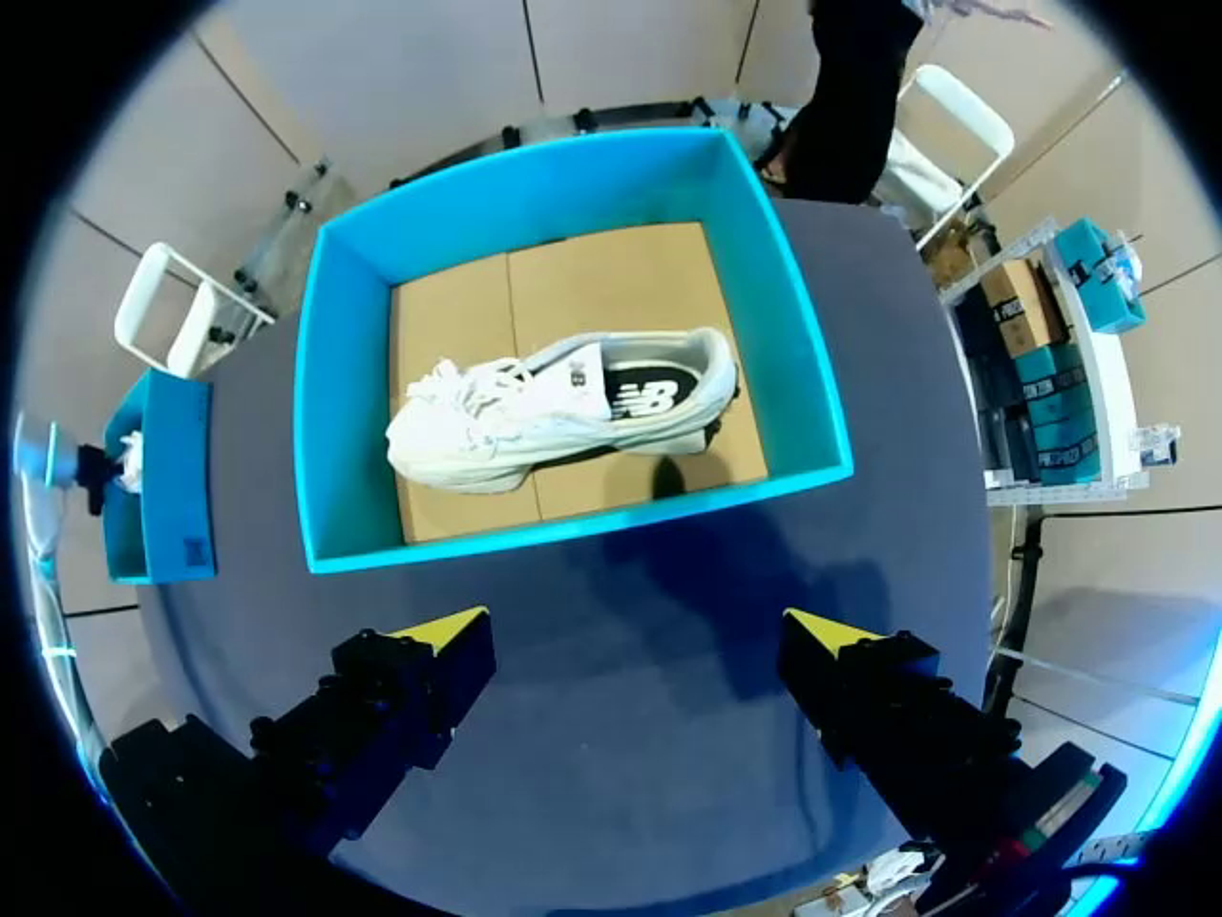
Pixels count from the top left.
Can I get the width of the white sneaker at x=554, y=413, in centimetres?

Just about 8.2 cm.

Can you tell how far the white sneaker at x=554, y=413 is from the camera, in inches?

About 9.8 in from the camera.

